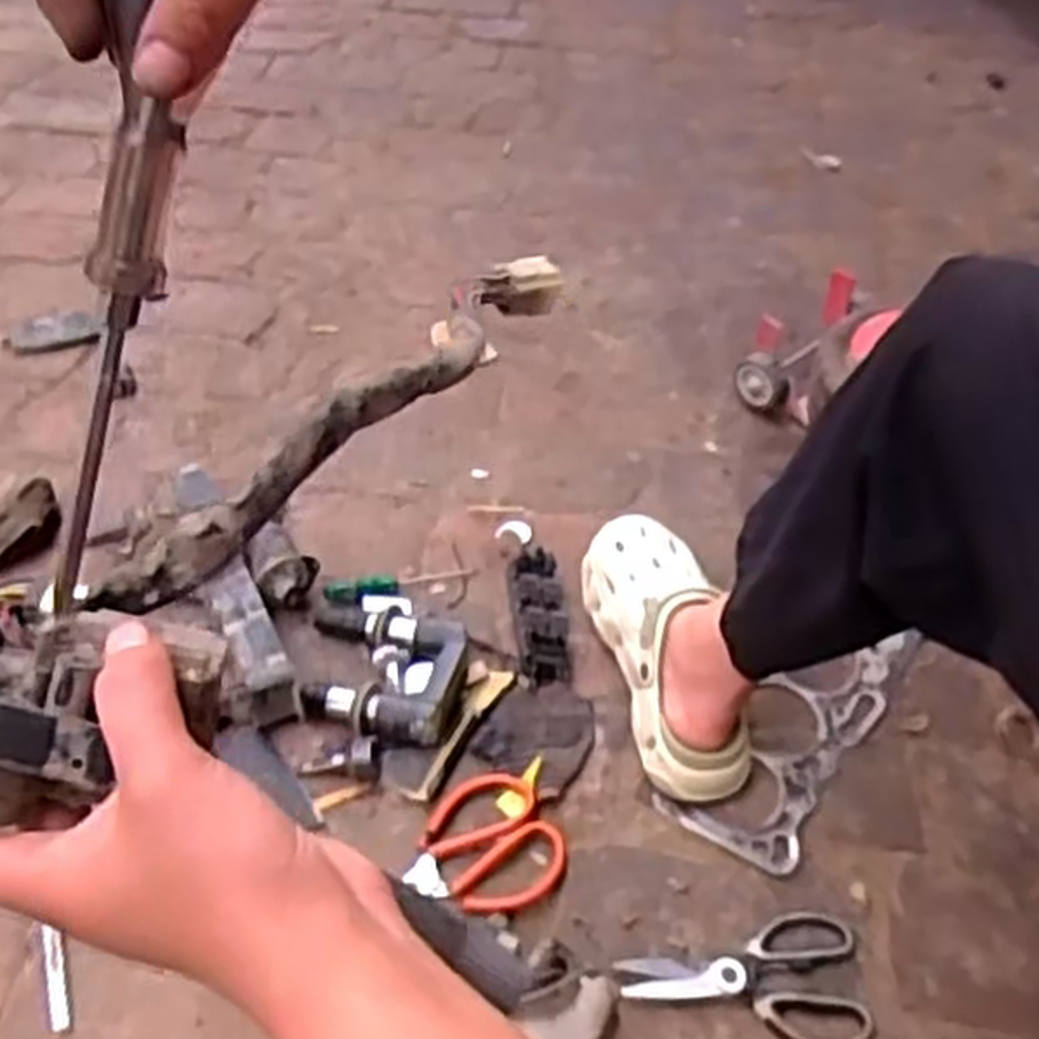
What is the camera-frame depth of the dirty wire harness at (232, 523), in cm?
46.2
